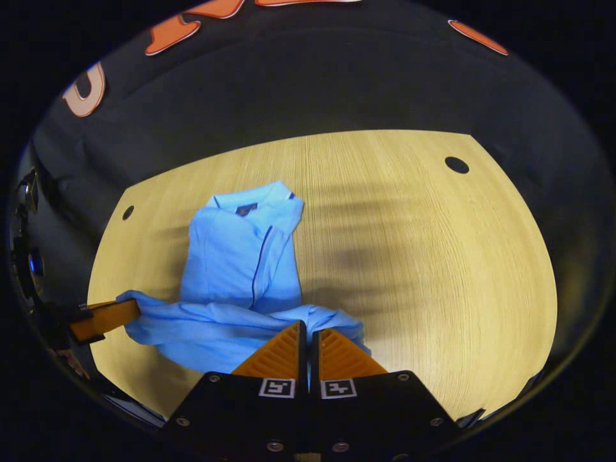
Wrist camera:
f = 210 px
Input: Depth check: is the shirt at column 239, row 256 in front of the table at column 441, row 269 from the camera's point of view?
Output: no
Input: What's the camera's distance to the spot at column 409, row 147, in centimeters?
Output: 36.8 centimeters
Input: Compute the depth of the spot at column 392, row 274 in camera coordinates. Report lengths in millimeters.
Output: 235 millimeters
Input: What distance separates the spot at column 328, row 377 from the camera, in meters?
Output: 0.075 meters
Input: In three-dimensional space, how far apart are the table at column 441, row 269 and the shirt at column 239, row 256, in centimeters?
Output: 27.4 centimeters
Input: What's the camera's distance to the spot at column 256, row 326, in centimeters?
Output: 15.9 centimeters
